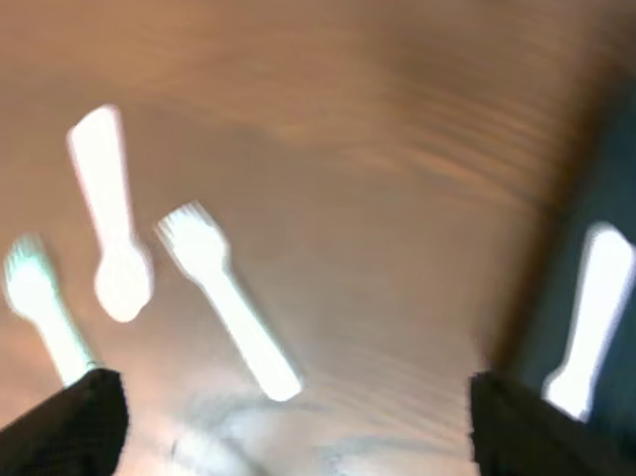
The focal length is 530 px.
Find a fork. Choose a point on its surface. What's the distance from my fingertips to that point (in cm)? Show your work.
Where the fingertips would meet: pixel (284, 398), depth ≈ 9.5 cm
Fork: pixel (193, 237), depth ≈ 40.7 cm
Forward = object depth - fingertip depth = 40.7 - 9.5 = 31.2 cm
Right of the fingertips ≈ -7.3 cm
Down from the fingertips ≈ -1.4 cm
Total distance = sqrt(forward^2 + right^2 + down^2) = sqrt(31.2^2 + (-7.3)^2 + (-1.4)^2) = 32.1 cm
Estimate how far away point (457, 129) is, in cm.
39.3
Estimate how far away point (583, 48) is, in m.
0.387
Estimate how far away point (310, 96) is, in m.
0.407
